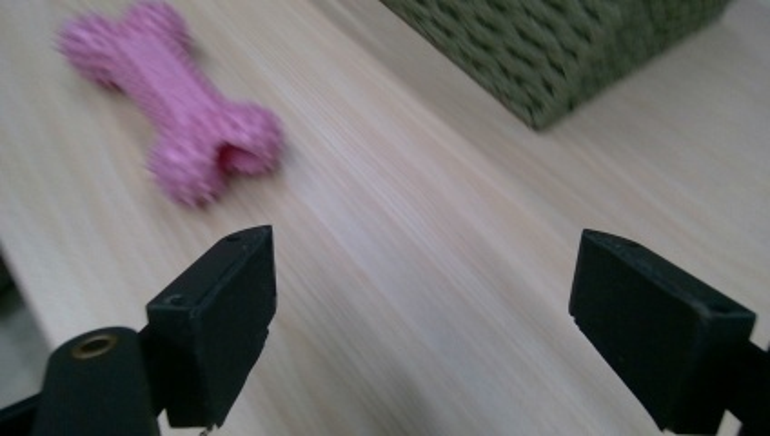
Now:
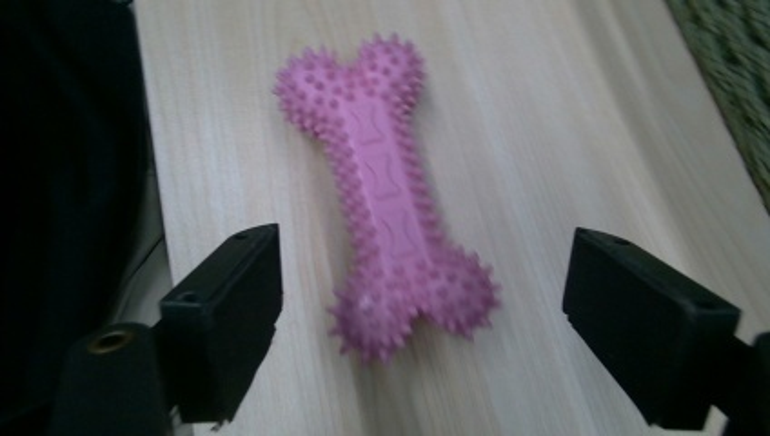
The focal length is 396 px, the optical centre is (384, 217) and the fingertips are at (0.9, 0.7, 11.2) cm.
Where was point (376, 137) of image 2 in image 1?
[156, 55]
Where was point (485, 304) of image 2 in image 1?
[276, 133]
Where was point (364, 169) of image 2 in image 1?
[151, 74]
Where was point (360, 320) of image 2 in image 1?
[175, 173]
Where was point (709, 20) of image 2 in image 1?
out of view
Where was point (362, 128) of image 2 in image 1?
[143, 52]
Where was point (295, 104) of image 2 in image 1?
[80, 52]
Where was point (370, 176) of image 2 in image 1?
[157, 76]
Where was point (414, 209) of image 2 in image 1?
[196, 86]
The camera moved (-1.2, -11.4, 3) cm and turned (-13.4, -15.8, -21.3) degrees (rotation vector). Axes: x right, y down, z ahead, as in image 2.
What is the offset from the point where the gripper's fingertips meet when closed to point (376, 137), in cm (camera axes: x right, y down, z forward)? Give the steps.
Same point in image 1: (156, 55)
Lens distortion: small
With the camera's turn undone = (156, 55) rotated by (13.4, 15.8, 21.3) degrees = (352, -102)
Disparity in y = -102 - 137 = -239 px
Pixels from centre = -102 - 217 = -319 px
Depth = (focal length * move down - pixels from centre * move ahead) / disparity = (396 * (-11.4) - (-319) * 3) / (-239) = (-4514.4 - (-957)) / (-239) = -3557.4 / (-239) = 14.9 cm
Right of the camera = (x - centre x) * depth / focal length = (376 - 384) * 14.9 / 396 = -0.3 cm
Down from the camera = (y - centre y) * depth / focal length = (137 - 217) * 14.9 / 396 = -3.0 cm
Offset = (right, down, depth) - fingertips = (-0.3, -3.0, 14.9) - (0.9, 0.7, 11.2) = (-1.2, -3.7, 3.7) cm
Would closing now pinch that exact spot? no
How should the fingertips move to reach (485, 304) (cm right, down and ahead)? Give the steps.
Same point in image 1: (276, 133)
Lens distortion: small
With the camera's turn undone = (276, 133) rotated by (13.4, 15.8, 21.3) degrees = (439, 18)
Disparity in y = 18 - 304 = -286 px
Pixels from centre = 18 - 217 = -199 px
Depth = (focal length * move down - pixels from centre * move ahead) / disparity = (396 * (-11.4) - (-199) * 3) / (-286) = (-4514.4 - (-597)) / (-286) = -3917.4 / (-286) = 13.7 cm
Right of the camera = (x - centre x) * depth / focal length = (485 - 384) * 13.7 / 396 = 3.5 cm
Down from the camera = (y - centre y) * depth / focal length = (304 - 217) * 13.7 / 396 = 3.0 cm
Offset = (right, down, depth) - fingertips = (3.5, 3.0, 13.7) - (0.9, 0.7, 11.2) = (2.6, 2.3, 2.5) cm
Would closing now pinch that exact spot? no
